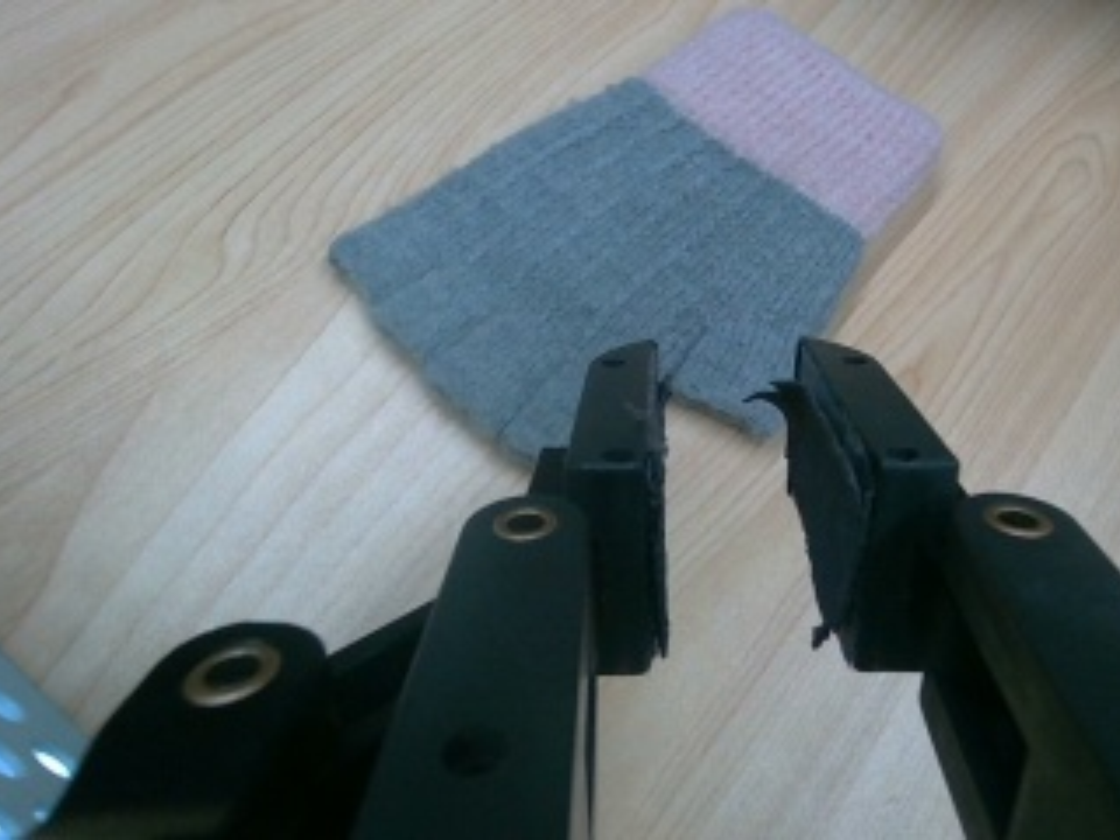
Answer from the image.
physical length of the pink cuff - 78 mm
